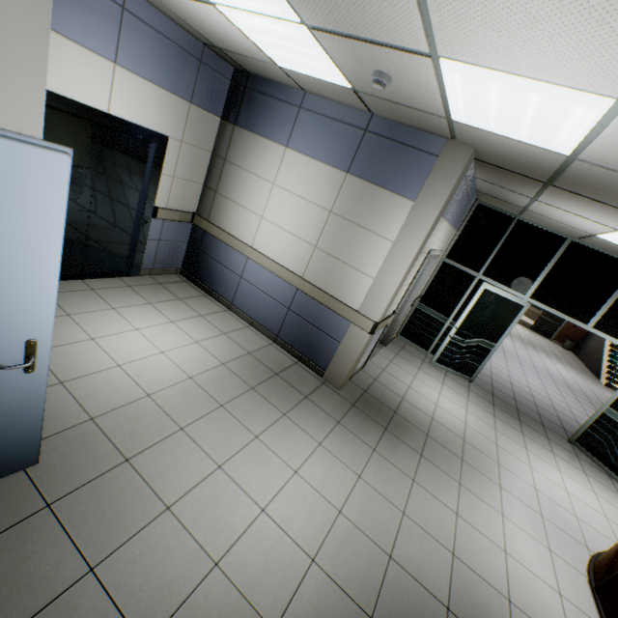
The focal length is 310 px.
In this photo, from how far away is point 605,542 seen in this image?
378 centimetres

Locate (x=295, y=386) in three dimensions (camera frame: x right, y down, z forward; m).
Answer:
(-0.17, 1.01, 4.02)

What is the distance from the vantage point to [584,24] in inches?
47.0

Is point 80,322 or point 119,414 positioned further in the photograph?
point 80,322

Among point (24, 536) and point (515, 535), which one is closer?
point (24, 536)

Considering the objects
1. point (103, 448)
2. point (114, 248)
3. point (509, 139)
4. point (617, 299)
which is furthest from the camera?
point (617, 299)

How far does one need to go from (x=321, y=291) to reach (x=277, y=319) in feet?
2.94

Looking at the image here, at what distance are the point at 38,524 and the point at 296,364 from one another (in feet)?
10.0

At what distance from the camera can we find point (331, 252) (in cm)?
411

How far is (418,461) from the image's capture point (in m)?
3.71

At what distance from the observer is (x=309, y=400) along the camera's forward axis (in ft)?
12.8

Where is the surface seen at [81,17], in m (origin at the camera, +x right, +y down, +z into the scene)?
(-2.16, -2.77, 2.94)

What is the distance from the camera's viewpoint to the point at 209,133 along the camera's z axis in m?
4.63

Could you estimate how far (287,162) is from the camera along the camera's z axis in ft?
13.9

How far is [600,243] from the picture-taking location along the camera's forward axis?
500cm

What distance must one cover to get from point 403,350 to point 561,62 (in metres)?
5.69

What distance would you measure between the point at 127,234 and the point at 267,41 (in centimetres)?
317

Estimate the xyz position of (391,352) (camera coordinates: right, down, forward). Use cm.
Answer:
(168, 89, 629)

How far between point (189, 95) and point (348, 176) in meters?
2.41

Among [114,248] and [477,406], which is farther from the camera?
[477,406]

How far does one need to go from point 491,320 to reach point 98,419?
648 centimetres

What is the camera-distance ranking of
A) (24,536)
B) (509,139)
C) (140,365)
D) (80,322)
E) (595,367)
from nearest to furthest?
(24,536), (509,139), (140,365), (80,322), (595,367)

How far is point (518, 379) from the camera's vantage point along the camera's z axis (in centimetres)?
816
